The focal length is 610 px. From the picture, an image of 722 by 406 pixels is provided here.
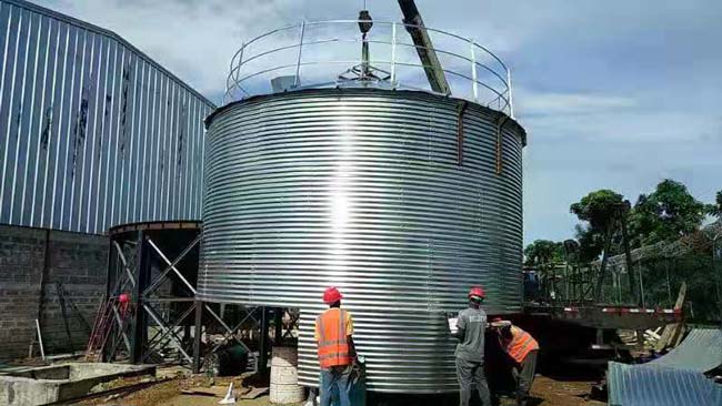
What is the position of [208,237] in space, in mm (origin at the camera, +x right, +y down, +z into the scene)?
(-3122, 715, 12531)

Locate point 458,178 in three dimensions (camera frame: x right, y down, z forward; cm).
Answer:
(176, -45, 1109)

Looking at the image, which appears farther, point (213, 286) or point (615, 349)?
point (615, 349)

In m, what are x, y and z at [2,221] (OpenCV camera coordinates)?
(-10.33, 0.53, 17.67)

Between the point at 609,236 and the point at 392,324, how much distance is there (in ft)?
27.3

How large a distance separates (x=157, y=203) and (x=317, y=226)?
16168mm

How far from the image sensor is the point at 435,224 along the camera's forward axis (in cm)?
1076

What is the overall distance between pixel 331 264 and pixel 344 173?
62.9 inches

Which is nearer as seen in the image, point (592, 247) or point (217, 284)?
point (217, 284)

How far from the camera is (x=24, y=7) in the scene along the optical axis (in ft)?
60.7

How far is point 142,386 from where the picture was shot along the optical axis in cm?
1304

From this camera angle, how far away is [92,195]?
2112 cm

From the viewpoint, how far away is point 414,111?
1093cm

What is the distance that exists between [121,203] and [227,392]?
41.5 ft

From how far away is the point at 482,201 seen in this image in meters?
11.4

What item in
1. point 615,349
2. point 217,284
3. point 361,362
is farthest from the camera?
point 615,349

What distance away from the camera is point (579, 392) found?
44.0ft

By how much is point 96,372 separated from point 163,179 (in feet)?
39.1

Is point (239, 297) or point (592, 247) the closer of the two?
point (239, 297)

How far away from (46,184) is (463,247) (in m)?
14.3

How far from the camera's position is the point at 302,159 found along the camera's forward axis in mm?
10914

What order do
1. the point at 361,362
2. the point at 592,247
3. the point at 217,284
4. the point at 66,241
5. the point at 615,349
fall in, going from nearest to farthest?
the point at 361,362 → the point at 217,284 → the point at 615,349 → the point at 66,241 → the point at 592,247

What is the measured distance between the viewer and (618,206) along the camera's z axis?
15.8 m
